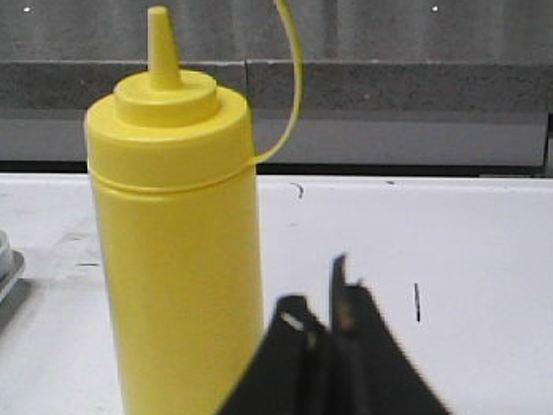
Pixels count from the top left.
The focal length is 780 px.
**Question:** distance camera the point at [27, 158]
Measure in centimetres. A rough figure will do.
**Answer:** 64

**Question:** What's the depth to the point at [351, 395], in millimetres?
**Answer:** 86

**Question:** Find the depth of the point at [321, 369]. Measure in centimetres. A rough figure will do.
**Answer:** 9

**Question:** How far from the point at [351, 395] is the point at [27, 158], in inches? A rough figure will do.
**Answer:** 23

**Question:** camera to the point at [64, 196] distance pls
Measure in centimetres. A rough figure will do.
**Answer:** 60

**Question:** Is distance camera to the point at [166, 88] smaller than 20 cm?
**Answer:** nope

